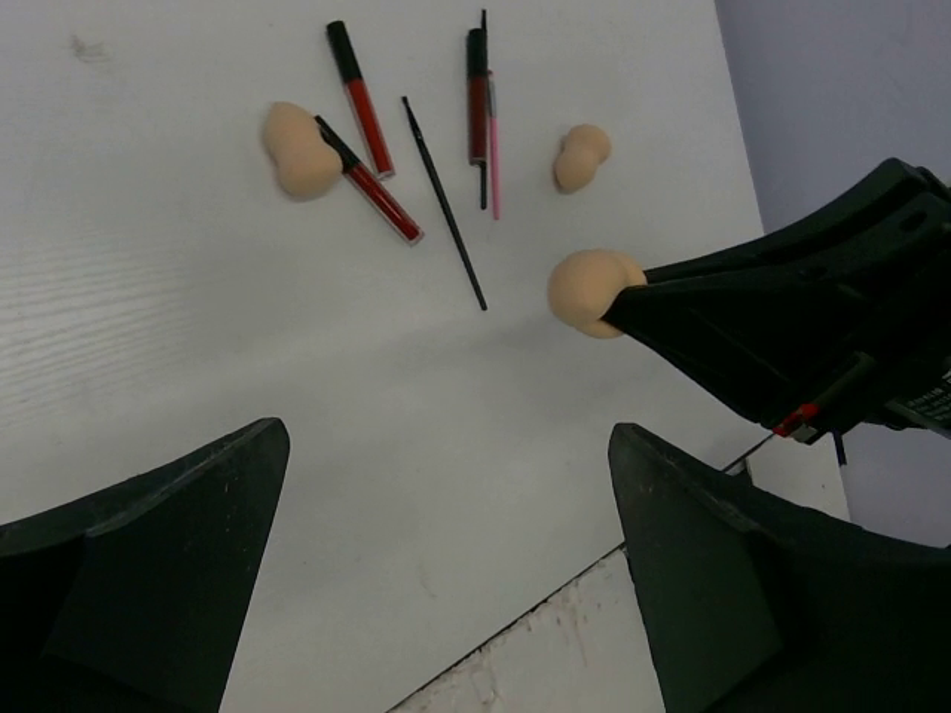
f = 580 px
In the gripper's forward direction, the gap from the tips to the thin black brush at (443, 201) measures 279mm.
The sideways correction needed to align the end effector with the thin black brush at (443, 201) is 15mm to the left.
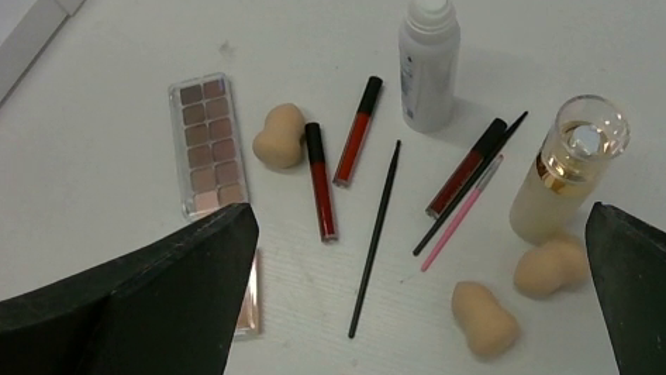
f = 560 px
In the gripper's forward direction, the gap from the tips to the nude palette at (207, 143) measures 223mm.
The sideways correction needed to align the end effector with the nude palette at (207, 143) is 181mm to the left.
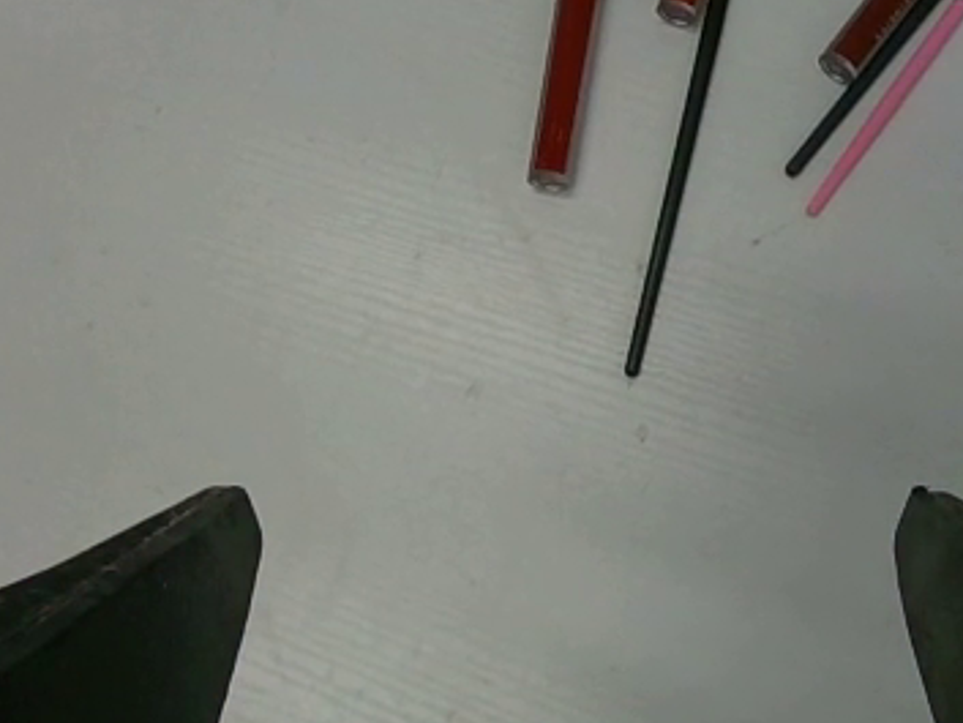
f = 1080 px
In the gripper's forward direction, the gap from the tips to the pink stick at (920, 69) measures 197mm.
The sideways correction needed to align the end effector with the pink stick at (920, 69) is 105mm to the right.
